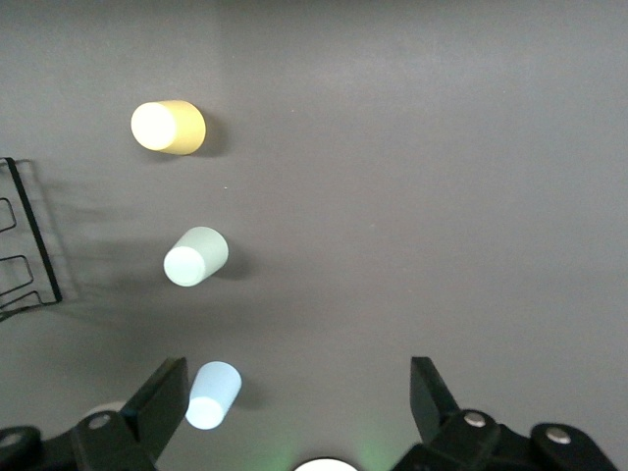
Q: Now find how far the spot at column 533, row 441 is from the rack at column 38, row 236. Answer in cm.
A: Estimated: 69.1 centimetres.
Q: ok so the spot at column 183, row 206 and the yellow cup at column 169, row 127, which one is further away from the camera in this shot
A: The spot at column 183, row 206 is farther.
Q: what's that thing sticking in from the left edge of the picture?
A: it's part of a black wire rack.
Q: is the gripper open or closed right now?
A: it's open
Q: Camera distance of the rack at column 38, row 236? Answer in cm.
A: 58.4 centimetres from the camera.
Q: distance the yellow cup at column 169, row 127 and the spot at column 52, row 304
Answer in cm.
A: About 38.2 centimetres.
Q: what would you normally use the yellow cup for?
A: holding drinks
